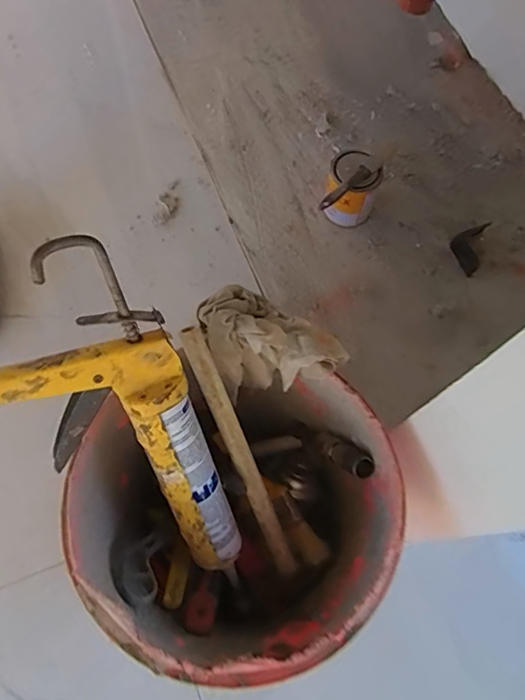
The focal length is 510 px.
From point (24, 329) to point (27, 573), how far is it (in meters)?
0.35

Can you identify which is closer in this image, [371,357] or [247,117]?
[371,357]

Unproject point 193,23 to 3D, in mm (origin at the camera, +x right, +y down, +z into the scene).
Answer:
(-143, -682, 1072)

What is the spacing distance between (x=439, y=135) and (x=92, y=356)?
0.85m

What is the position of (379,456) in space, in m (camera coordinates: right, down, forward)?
(0.107, 0.098, 0.472)

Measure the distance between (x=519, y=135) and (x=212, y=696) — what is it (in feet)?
3.52

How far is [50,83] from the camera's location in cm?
103.0

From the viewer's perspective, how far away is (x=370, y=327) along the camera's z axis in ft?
2.70

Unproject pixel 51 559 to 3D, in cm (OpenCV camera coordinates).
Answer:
(-28.6, 28.4, 69.6)

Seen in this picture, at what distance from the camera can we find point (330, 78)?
1.03 meters

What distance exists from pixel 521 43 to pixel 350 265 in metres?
0.56

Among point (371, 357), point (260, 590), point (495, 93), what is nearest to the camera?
point (260, 590)

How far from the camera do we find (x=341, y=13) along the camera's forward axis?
111.0cm

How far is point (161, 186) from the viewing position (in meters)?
0.94

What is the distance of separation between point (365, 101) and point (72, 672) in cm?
105.9

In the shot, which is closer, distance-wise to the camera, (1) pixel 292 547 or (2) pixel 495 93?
(1) pixel 292 547

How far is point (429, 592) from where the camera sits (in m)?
0.76

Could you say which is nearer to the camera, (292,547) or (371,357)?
(292,547)

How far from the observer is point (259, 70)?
102.3 centimetres

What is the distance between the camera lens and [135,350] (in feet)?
1.25

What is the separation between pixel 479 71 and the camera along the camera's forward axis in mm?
1054

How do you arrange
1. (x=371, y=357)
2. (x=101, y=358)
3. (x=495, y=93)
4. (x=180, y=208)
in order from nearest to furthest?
(x=101, y=358) < (x=371, y=357) < (x=180, y=208) < (x=495, y=93)

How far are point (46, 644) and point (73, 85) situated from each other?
984 mm
